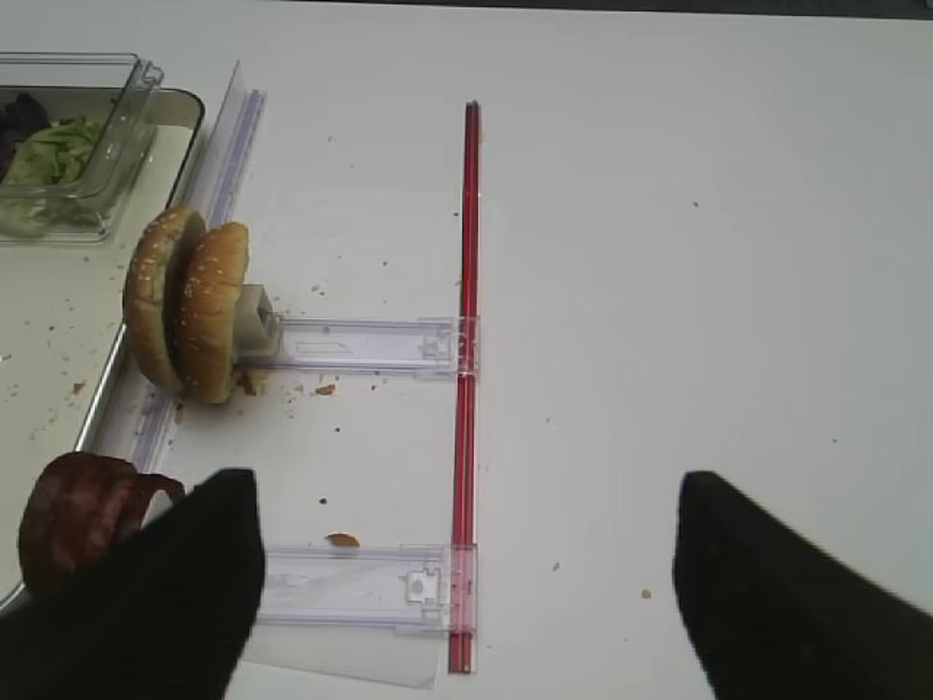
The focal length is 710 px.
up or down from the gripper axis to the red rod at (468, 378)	down
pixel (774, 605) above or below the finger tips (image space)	below
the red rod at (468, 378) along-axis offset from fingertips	26.1 cm
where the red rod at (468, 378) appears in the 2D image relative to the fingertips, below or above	above
